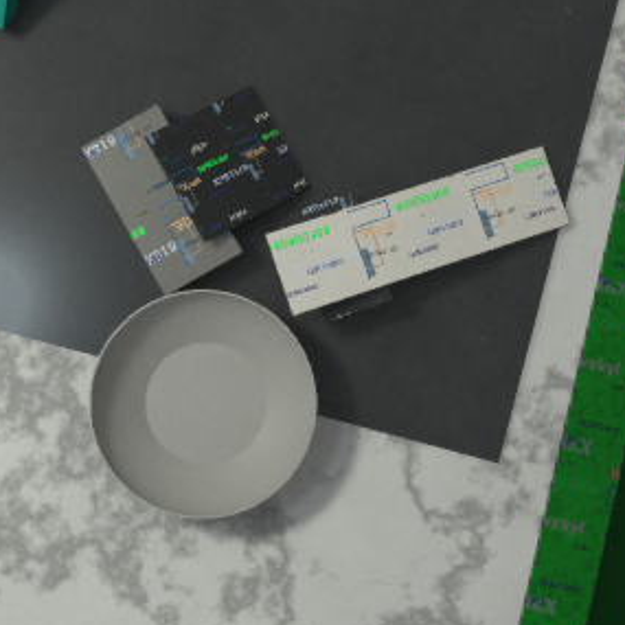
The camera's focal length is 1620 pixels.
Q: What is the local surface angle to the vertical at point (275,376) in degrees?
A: roughly 58 degrees
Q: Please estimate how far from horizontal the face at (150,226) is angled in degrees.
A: roughly 0 degrees
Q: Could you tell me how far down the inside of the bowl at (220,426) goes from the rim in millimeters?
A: roughly 34 millimeters
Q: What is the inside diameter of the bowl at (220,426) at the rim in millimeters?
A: roughly 154 millimeters
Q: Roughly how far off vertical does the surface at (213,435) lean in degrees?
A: roughly 90 degrees
